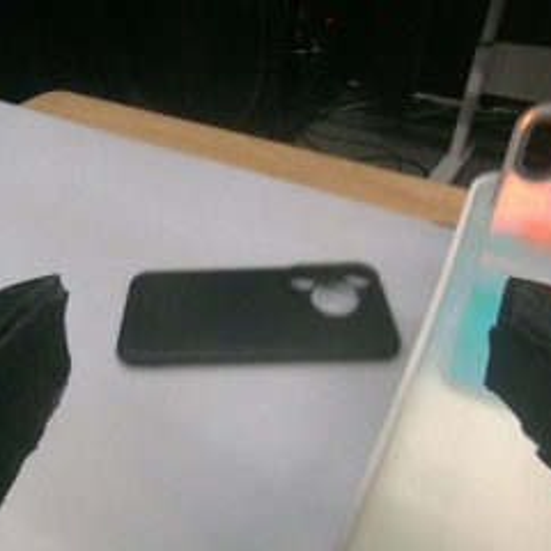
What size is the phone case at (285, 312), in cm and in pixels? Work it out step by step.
Actual size ≈ 15.9 cm
Edge pixels: (124, 317), (388, 310)
Size in pixels = √((388 - 124)² + (317 - 310)²) = 264 px
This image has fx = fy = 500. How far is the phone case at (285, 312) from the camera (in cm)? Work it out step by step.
Distance from the camera = focal length × actual size / size in pixels = 500 × 15.9 / 264 = 30.1 cm
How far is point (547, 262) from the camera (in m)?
0.253
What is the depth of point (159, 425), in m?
0.258
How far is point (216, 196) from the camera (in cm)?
42.1
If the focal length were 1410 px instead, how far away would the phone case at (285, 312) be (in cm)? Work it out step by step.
Distance from the camera = focal length × actual size / size in pixels = 1410 × 15.9 / 264 = 84.9 cm
